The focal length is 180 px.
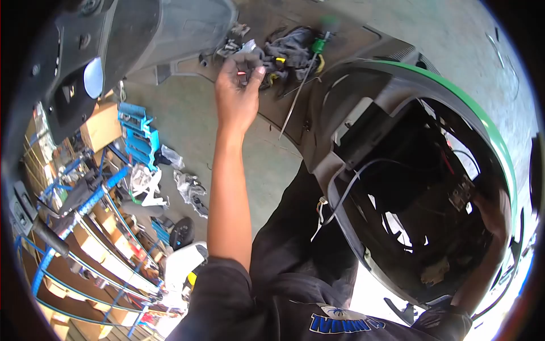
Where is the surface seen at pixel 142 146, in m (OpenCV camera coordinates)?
(-1.269, -0.276, 1.309)

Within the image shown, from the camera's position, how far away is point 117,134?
1.524m

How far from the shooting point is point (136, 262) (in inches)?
93.38

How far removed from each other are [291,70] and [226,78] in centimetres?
24.8

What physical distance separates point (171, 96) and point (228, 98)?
1.195m

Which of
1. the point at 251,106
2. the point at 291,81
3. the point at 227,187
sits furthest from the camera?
the point at 291,81

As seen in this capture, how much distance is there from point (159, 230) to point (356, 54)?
299.6 centimetres

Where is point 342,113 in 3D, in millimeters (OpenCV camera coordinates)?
(101, -93, 241)

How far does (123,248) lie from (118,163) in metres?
1.268

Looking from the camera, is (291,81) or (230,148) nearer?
(230,148)

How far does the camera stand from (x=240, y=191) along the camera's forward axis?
0.944 feet

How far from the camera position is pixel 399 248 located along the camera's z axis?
0.359 meters

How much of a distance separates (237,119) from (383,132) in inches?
9.44

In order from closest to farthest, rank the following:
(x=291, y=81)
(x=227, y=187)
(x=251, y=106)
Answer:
1. (x=251, y=106)
2. (x=227, y=187)
3. (x=291, y=81)

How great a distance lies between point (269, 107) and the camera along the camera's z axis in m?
0.498

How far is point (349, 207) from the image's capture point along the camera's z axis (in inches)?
17.70

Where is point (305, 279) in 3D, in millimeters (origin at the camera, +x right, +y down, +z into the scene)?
(77, 266, 393)

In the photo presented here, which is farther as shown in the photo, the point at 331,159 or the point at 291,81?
the point at 291,81

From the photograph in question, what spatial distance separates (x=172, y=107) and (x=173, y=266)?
4.511ft

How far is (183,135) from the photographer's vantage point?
4.105 feet

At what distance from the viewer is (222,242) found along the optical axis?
10.85 inches

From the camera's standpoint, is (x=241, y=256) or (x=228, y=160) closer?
(x=228, y=160)

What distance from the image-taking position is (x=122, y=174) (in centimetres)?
155.3
